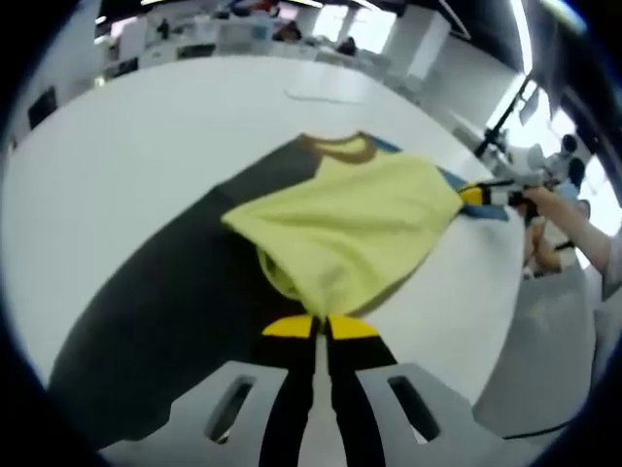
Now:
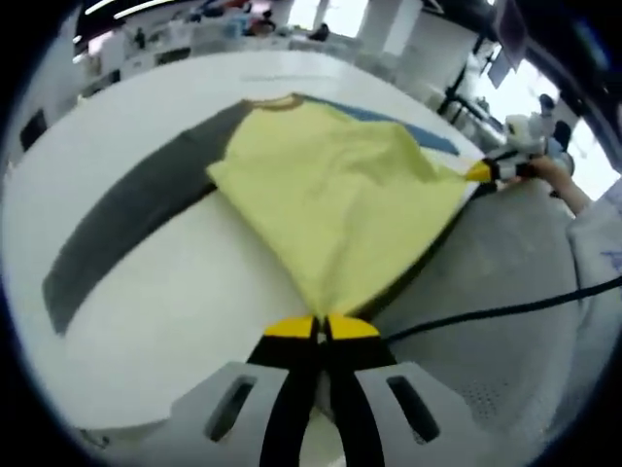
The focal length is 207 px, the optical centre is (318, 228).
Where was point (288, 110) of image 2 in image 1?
[364, 165]
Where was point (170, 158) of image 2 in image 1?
[199, 247]
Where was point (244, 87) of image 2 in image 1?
[293, 109]
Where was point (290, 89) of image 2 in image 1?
[350, 122]
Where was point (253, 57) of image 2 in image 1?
[291, 67]
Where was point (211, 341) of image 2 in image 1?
out of view
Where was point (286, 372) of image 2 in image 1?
on the gripper
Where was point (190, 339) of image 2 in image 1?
out of view
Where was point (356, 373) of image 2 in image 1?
on the gripper
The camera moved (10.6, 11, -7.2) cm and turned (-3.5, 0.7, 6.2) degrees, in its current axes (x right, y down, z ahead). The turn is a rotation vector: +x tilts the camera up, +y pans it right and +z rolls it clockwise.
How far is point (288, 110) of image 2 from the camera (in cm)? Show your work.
In image 1: (364, 165)
Lens distortion: too large to triangulate
Estimated depth ≈ 33.6 cm
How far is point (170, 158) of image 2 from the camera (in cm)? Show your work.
In image 1: (199, 247)
Lens distortion: too large to triangulate
Estimated depth ≈ 21.2 cm
